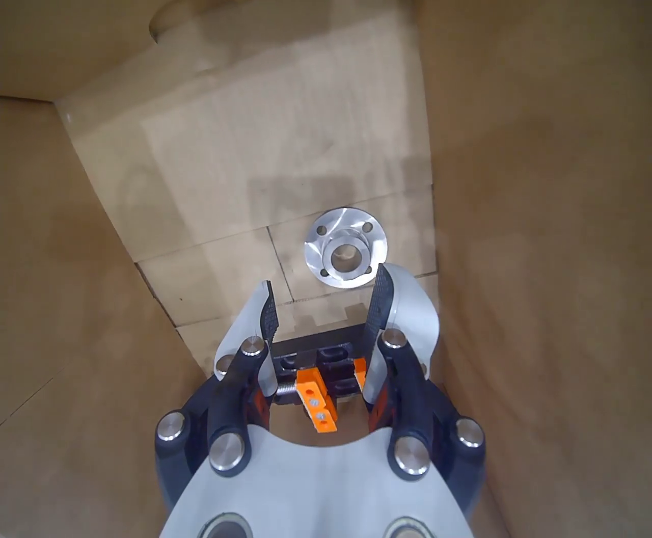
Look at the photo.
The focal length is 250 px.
- How far away from the viewer does the point at (185,435) sit?
- 7.0 cm.
- In terms of distance from the camera, does the point at (327,394) exceed the point at (226,124)? Yes or no?
- Yes.
- Is the point at (395,93) more than 30 cm from where the picture was taken? Yes or no?
- No.
- In this picture, how far from the camera is the point at (83,314)?
- 14.7 cm.
- In three-dimensional space, how far apart are the point at (185,435) and the point at (395,93)?
- 17.4 cm.
